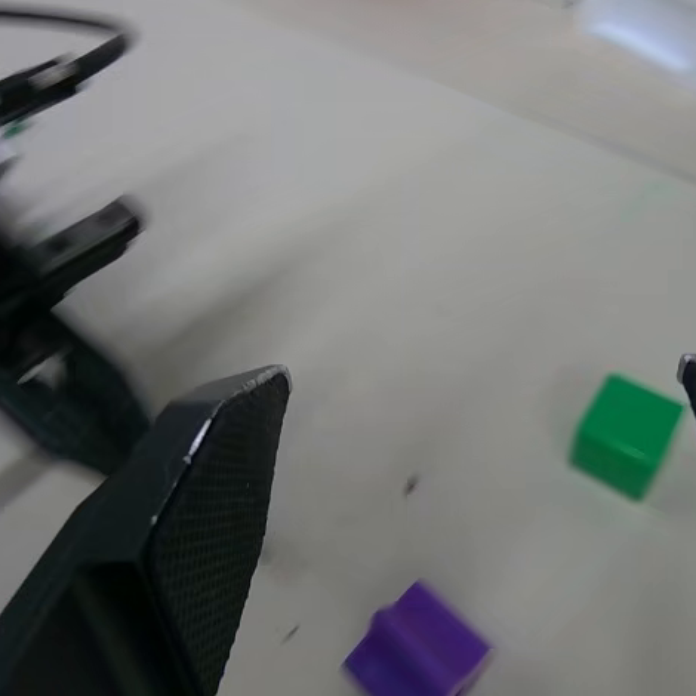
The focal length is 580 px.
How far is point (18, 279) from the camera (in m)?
0.17
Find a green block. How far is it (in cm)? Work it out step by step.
Pixel: (627, 433)
Edge pixels: (599, 480), (650, 390)
Span in pixels = √((650 - 599)² + (480 - 390)²) = 103 px
Real span ≈ 3.6 cm
Depth = focal length × real span / span in pixels = 580 × 3.6 / 103 = 20.3 cm
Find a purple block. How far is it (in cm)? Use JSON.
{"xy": [415, 643], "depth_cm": 16.1}
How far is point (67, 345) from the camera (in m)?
0.18
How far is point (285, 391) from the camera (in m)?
0.10
